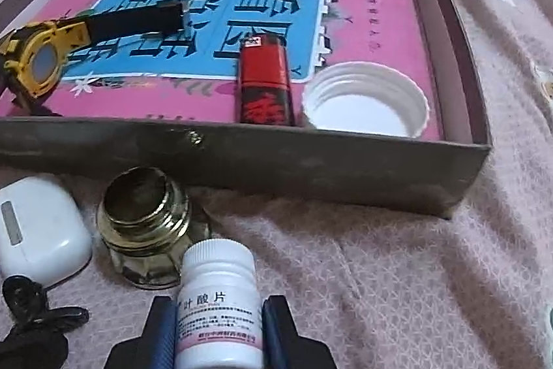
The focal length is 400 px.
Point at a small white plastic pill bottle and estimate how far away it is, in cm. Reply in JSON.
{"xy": [219, 326], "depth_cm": 10.7}
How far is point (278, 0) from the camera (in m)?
0.227
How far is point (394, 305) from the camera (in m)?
0.131
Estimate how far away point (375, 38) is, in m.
0.193
